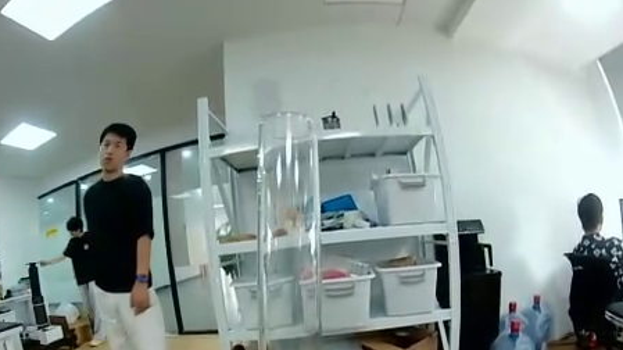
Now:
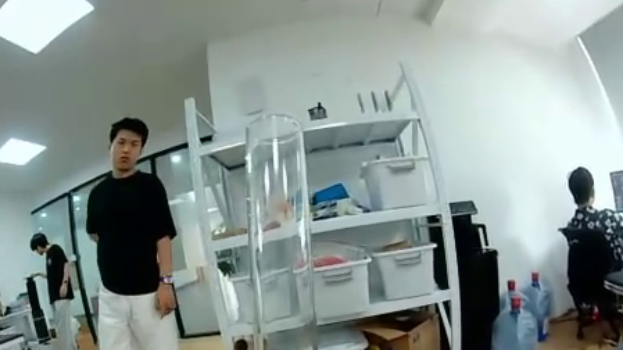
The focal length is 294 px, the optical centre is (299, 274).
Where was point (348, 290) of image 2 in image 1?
[350, 304]
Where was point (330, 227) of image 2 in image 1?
[337, 239]
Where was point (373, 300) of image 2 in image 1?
[374, 315]
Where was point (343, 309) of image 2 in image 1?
[343, 322]
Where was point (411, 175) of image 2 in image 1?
[421, 192]
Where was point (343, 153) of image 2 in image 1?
[354, 163]
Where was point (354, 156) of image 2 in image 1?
[365, 167]
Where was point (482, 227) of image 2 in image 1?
[488, 247]
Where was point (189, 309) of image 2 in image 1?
[189, 304]
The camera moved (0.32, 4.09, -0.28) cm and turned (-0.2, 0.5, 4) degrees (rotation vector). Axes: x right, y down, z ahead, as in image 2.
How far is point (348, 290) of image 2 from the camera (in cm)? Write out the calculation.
Match in image 1: (350, 304)
Lens distortion: small
With the camera's turn undone = (350, 304) rotated by (0.2, -0.5, -4) degrees = (349, 299)
Parallax in y = 299 - 290 = 9 px, too small to triangulate
Depth by eye: about 122.2 cm
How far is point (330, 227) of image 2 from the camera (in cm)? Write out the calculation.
Match in image 1: (337, 239)
Lens distortion: small
With the camera's turn undone = (337, 239) rotated by (0.2, -0.5, -4) degrees = (332, 236)
Parallax in y = 236 - 227 = 9 px, too small to triangulate
Depth by eye: about 129.6 cm
